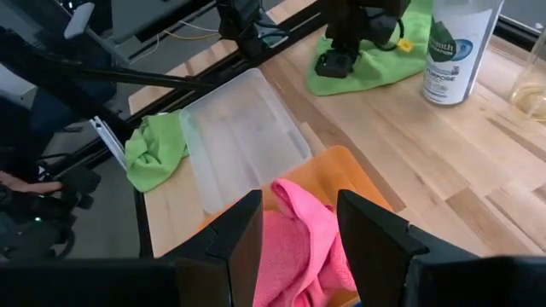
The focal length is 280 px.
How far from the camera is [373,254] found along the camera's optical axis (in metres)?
0.075

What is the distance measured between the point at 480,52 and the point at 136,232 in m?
0.639

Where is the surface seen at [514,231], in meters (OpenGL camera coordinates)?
(0.292, -0.095, -0.338)

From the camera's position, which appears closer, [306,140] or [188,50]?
[306,140]

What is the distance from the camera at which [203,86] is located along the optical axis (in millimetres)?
651

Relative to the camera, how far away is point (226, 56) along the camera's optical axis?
2.320ft

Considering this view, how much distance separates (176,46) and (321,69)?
94.38 inches

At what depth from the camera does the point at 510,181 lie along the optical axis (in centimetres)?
36.7

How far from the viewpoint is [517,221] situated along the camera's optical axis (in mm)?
342

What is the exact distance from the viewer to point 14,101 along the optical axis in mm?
1723

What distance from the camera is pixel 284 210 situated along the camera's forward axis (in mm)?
374

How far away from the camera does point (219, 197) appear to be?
51.0 cm

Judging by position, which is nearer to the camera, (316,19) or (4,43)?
(4,43)

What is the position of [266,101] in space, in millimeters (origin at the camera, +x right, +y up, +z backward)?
(-24, 115, -597)

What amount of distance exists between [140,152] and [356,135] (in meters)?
0.438

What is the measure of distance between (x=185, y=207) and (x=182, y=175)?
0.078 meters

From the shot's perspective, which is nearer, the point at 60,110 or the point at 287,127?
the point at 287,127
